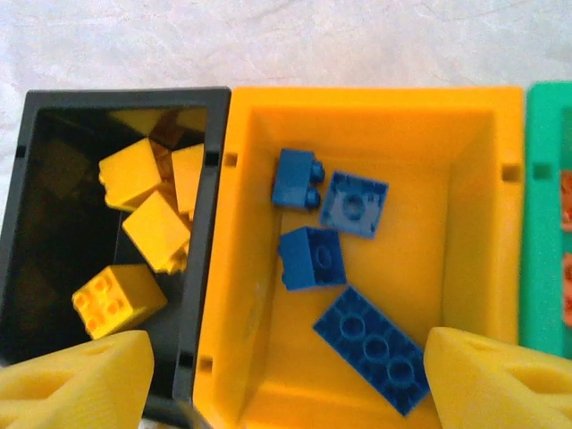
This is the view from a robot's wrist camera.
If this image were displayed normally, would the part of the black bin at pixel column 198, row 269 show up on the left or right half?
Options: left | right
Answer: left
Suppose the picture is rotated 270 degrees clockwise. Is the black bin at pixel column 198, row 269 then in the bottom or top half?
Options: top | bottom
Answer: bottom
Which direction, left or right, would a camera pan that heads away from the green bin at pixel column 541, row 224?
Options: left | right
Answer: left
